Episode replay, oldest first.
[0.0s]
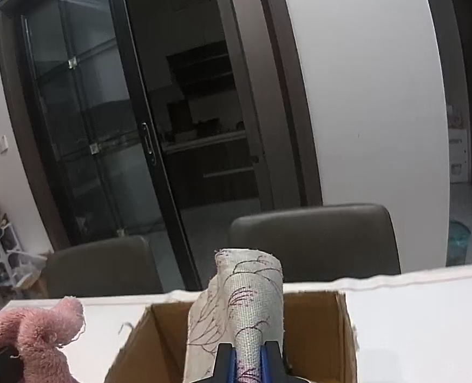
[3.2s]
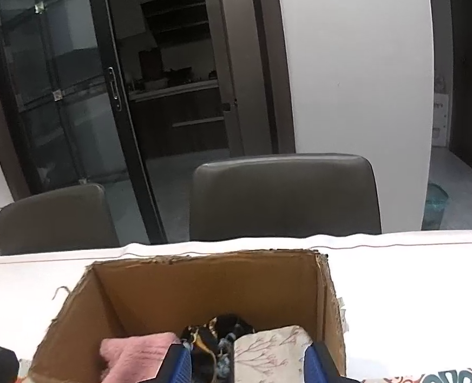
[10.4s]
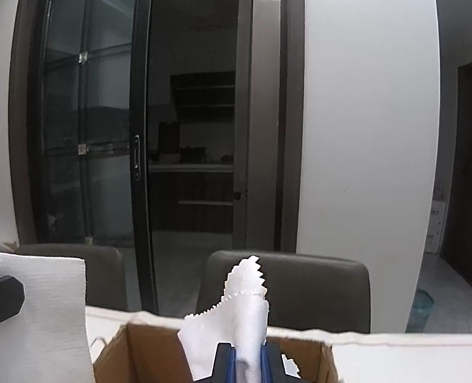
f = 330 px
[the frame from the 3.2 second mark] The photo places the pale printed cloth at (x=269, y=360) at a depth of 0.26 metres.
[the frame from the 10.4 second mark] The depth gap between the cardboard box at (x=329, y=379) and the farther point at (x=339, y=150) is 1.05 metres.
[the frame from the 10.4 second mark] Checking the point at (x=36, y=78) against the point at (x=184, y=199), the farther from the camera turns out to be the point at (x=184, y=199).
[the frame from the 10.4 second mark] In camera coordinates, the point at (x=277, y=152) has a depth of 1.51 metres.
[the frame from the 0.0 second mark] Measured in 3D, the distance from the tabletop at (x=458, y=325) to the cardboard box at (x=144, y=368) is 0.47 metres.
